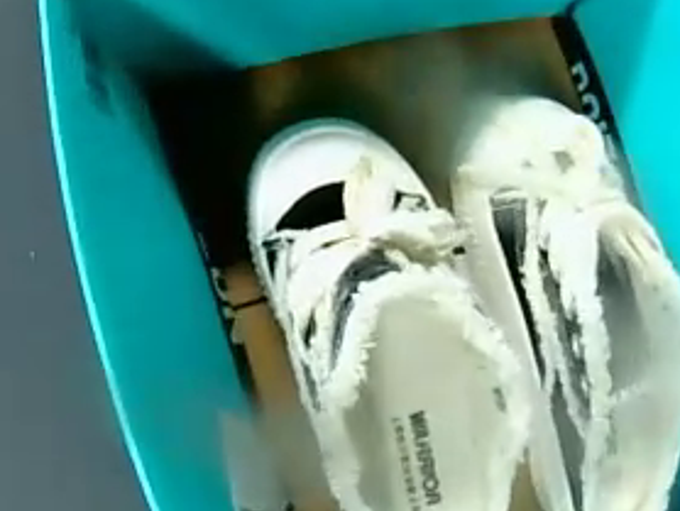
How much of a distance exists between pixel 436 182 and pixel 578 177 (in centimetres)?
8.8

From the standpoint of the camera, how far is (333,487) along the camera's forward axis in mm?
176

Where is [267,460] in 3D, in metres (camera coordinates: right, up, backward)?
(-0.037, -0.102, -0.243)

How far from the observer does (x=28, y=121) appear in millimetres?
296

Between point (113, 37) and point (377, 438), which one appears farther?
point (377, 438)

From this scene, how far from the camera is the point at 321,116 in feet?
0.96

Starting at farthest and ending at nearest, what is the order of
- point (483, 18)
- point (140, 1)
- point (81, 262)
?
point (483, 18) > point (140, 1) > point (81, 262)

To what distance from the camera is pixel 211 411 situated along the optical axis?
0.633 ft

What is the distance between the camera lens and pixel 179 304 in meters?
0.20

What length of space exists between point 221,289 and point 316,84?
0.431 ft

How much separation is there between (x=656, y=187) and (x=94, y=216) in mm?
278

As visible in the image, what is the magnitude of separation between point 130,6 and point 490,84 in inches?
8.25

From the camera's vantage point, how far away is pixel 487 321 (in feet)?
0.50

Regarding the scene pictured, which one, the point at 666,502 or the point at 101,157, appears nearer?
the point at 101,157

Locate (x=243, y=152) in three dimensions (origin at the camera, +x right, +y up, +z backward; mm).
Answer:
(-54, 60, -288)

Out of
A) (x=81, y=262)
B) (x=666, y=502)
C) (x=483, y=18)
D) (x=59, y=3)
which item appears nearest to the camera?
(x=81, y=262)

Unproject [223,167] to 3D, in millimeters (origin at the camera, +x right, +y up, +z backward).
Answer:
(-65, 51, -286)

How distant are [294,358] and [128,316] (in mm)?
93

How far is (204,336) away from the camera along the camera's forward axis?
0.22 metres

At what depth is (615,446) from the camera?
254 millimetres

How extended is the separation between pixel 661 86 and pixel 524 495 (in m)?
0.25

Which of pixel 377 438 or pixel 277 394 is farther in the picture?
pixel 277 394

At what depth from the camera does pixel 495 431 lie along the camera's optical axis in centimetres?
20.4
